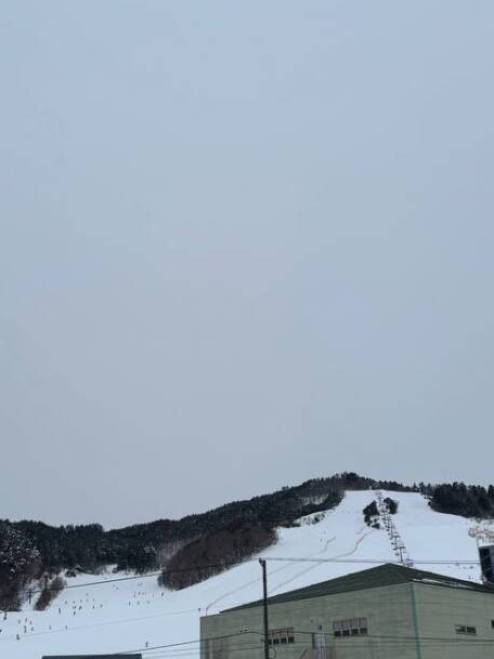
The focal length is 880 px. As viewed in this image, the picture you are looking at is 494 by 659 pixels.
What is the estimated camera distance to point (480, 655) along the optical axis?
6198 centimetres

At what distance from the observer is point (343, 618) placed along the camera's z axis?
2412 inches

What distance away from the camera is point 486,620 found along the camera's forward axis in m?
63.9

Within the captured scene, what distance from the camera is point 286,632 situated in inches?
2530

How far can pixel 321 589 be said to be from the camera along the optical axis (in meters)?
67.1

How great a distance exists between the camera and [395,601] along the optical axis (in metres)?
58.1

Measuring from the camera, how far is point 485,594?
64727 millimetres

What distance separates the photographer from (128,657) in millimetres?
66097

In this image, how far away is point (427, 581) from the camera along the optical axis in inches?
2377
